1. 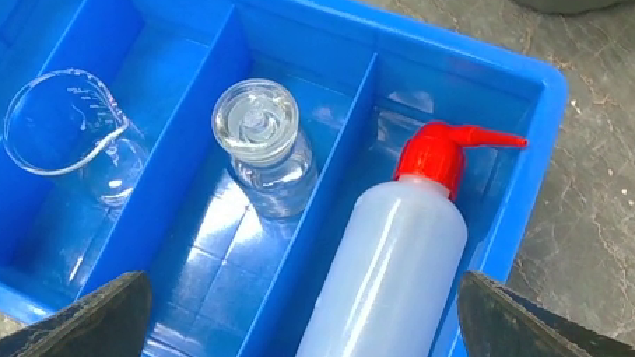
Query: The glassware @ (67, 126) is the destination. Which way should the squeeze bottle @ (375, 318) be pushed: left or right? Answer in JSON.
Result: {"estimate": "left"}
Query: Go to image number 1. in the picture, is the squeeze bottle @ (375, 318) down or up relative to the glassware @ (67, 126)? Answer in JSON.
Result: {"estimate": "down"}
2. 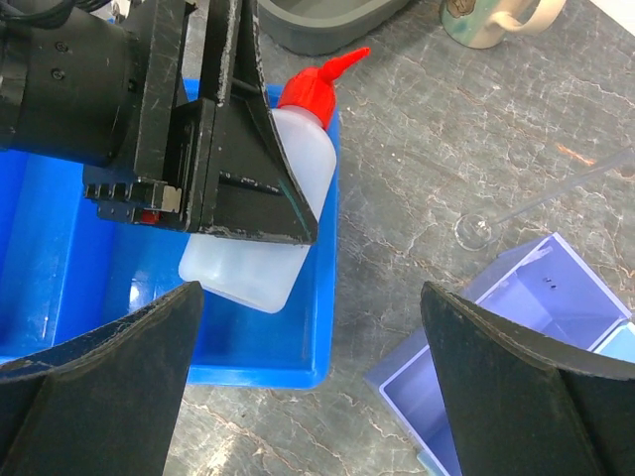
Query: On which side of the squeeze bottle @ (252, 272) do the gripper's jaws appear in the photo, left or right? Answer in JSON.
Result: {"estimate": "right"}
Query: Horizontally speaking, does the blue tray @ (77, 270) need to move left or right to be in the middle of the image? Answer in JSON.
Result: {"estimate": "right"}
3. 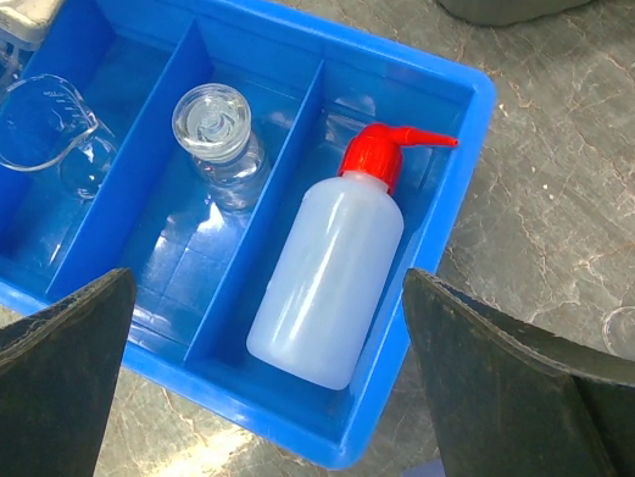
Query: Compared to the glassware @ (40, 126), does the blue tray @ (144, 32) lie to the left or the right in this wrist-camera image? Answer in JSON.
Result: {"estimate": "right"}
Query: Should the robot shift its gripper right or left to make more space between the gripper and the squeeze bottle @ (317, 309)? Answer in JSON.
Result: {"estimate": "left"}
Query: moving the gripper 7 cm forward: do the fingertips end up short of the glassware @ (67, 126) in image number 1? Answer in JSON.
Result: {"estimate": true}
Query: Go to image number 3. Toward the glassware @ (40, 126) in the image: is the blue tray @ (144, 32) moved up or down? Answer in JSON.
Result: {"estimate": "down"}
